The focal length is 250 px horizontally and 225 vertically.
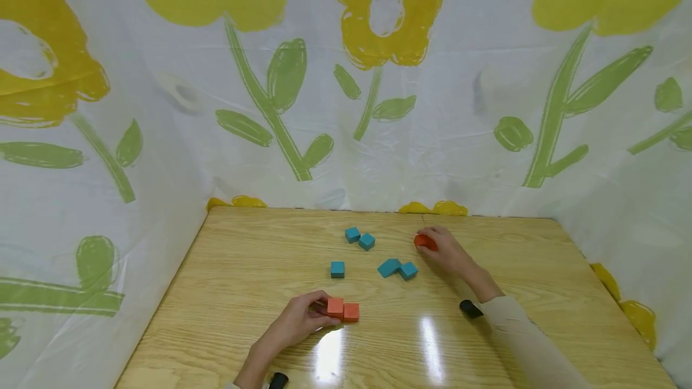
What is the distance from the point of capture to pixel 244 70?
0.461 metres

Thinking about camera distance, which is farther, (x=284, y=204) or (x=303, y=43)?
(x=284, y=204)

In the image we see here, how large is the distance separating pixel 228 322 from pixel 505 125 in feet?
2.363

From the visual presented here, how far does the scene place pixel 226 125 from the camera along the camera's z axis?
1.788ft

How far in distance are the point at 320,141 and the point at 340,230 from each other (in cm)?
26.4

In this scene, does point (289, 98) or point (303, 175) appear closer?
point (289, 98)

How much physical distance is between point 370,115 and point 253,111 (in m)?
0.241

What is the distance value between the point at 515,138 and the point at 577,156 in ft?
0.546

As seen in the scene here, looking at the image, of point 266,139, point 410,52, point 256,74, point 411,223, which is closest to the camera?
point 410,52

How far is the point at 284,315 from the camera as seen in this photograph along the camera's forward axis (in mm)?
435

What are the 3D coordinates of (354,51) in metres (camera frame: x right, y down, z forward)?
(0.011, -0.265, 0.426)

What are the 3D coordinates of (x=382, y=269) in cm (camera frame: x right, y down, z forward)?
(8.2, 19.6, 59.3)

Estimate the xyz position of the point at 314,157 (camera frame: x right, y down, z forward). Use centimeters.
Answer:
(-8.0, -9.5, 59.7)

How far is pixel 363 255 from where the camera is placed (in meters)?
0.624

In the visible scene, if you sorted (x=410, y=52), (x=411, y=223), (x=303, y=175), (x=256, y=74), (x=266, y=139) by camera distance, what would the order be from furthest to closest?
1. (x=411, y=223)
2. (x=303, y=175)
3. (x=266, y=139)
4. (x=256, y=74)
5. (x=410, y=52)

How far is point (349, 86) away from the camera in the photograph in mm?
474

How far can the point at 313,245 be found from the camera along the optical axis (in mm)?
645

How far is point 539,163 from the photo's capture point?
1.933 ft

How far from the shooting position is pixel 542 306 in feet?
1.755

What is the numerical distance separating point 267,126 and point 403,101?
0.286m

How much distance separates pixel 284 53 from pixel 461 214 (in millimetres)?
615

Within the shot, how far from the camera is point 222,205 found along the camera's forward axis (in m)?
0.755

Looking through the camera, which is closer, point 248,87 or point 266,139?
point 248,87
